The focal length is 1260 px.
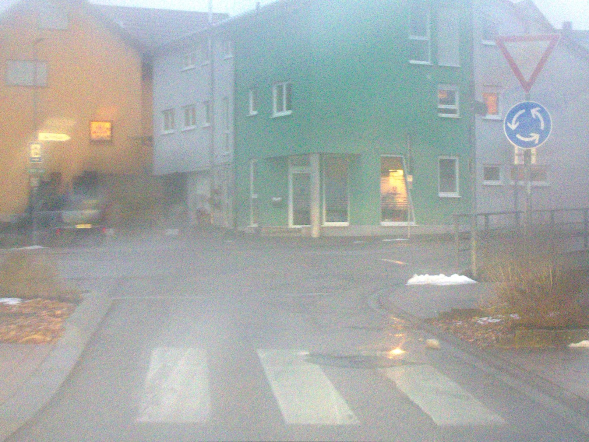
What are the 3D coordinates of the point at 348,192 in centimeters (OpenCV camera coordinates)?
(189, -99, 4458)

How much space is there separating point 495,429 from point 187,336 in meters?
5.63

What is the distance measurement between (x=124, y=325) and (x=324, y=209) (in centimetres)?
2885

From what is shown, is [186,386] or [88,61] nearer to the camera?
[186,386]

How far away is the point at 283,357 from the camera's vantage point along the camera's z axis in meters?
12.1

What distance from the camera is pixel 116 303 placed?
1678 centimetres

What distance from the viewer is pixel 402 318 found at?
16.0 metres

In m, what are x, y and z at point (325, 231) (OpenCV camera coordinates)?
(1.08, 0.36, 43.08)

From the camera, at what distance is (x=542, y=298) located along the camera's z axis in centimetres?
1354

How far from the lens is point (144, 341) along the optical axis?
12883mm

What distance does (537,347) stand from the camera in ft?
40.8

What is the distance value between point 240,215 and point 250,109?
4642 mm

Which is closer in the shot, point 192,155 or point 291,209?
point 291,209

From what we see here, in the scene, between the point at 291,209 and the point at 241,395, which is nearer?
the point at 241,395

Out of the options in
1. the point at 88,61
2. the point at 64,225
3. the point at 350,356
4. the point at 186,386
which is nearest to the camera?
the point at 186,386

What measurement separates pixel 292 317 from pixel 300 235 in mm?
27748

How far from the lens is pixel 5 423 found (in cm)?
824

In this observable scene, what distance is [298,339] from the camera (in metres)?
13.4

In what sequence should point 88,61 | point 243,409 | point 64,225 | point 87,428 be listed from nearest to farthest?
point 87,428 < point 243,409 < point 64,225 < point 88,61

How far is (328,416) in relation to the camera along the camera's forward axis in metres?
8.76

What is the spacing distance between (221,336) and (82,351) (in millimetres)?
2049

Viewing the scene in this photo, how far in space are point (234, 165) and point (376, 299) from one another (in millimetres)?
31151

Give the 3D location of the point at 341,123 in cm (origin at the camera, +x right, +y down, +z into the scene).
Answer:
(161, -333, 4345)
